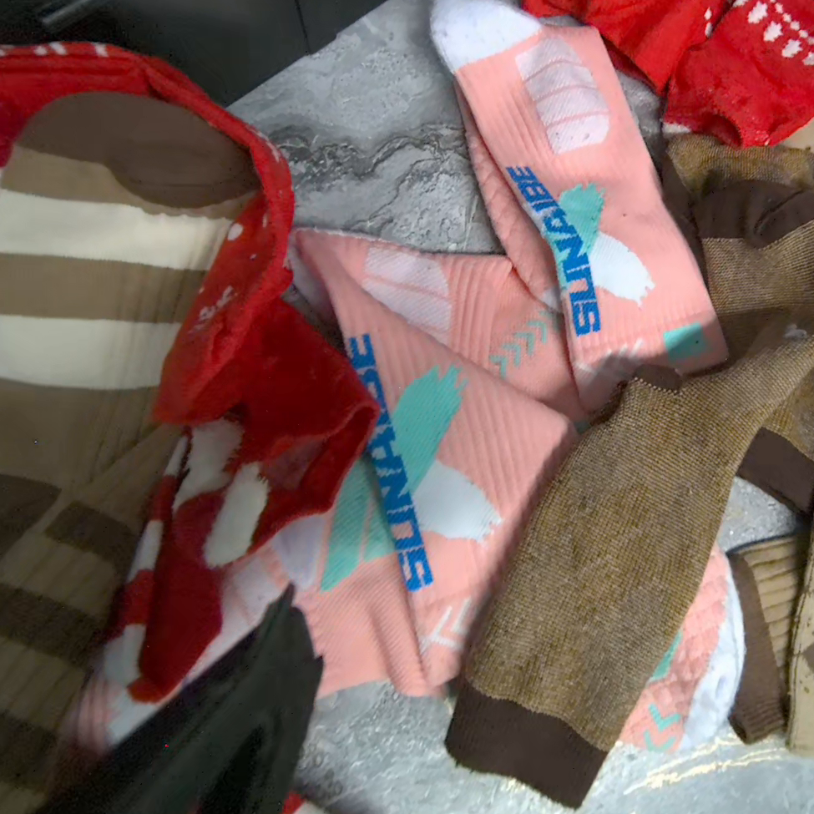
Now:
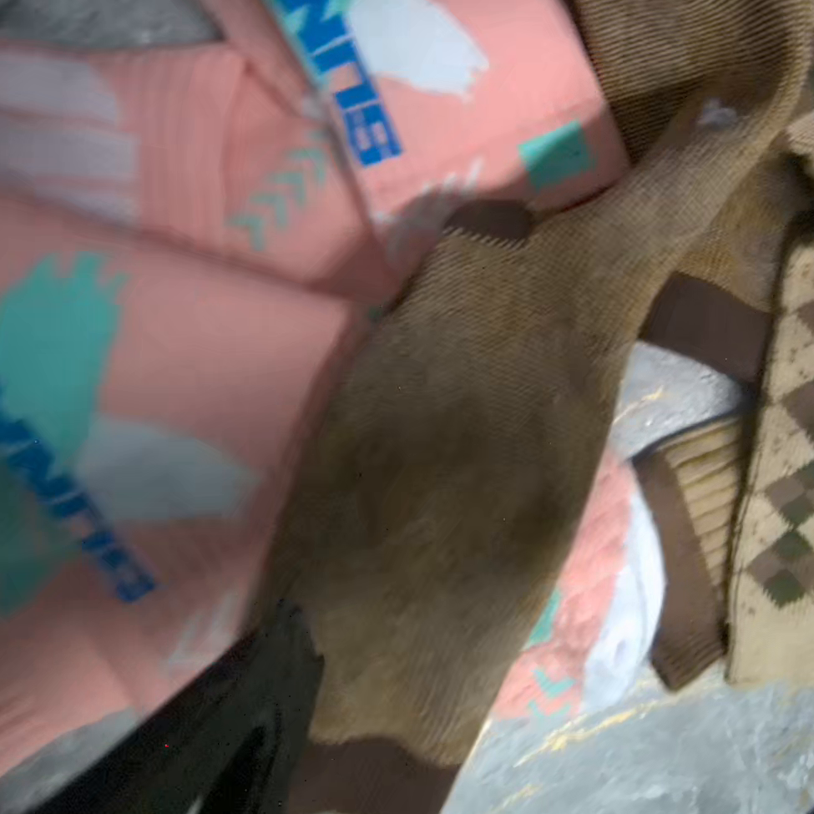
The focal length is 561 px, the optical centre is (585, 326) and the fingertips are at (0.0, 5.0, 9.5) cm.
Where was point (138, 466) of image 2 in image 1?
[443, 497]
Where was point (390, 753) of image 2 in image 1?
[564, 731]
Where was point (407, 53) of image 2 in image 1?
[613, 276]
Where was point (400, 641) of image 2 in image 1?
[582, 643]
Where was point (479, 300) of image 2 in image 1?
[650, 422]
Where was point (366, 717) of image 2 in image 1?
[553, 698]
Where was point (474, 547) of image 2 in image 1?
[637, 582]
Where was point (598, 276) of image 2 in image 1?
[723, 416]
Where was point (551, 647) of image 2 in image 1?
[667, 682]
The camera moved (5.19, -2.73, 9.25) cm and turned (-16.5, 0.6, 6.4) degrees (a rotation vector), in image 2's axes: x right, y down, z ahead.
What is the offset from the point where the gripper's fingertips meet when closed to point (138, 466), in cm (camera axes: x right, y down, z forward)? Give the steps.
Same point in image 1: (443, 497)
Lens distortion: small
Corrected for the turn = (443, 497) rotated by (16.5, -0.6, -6.4) degrees = (454, 345)
Shift in x = 454 − 138 = 316 px
Pixels from centre = 454 − 585 = -131 px
Depth = (focal length × move right − pixels from centre × move ahead) ÷ shift = (561 × 5.19 − (-131) × 9.25) ÷ 316 = (2911.59 − (-1211.75)) ÷ 316 = 4123.34 ÷ 316 = 13.0 cm
Right of the camera ≈ -10.4 cm
Down from the camera ≈ 3.1 cm
Offset = (right, down, depth) − fingertips = (-10.4, 3.1, 13.0) − (0.0, 5.0, 9.5) = (-10.4, -1.9, 3.5) cm
Between the fingers? no
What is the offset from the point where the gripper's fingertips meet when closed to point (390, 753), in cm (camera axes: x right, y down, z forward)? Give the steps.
Same point in image 1: (564, 731)
Lens distortion: small
Corrected for the turn = (564, 731) rotated by (16.5, -0.6, -6.4) degrees = (592, 523)
Shift in y = 523 − 753 = -230 px
Pixels from centre = 523 − 326 = 197 px
Depth = (focal length × move down − pixels from centre × move ahead) ÷ shift = (561 × (-2.73) − 197 × 9.25) ÷ (-230) = (-1531.53 − 1822.25) ÷ (-230) = -3353.78 ÷ (-230) = 14.6 cm
Right of the camera ≈ -5.1 cm
Down from the camera ≈ 10.4 cm
Offset = (right, down, depth) − fingertips = (-5.1, 10.4, 14.6) − (0.0, 5.0, 9.5) = (-5.1, 5.4, 5.1) cm
Between the fingers? no
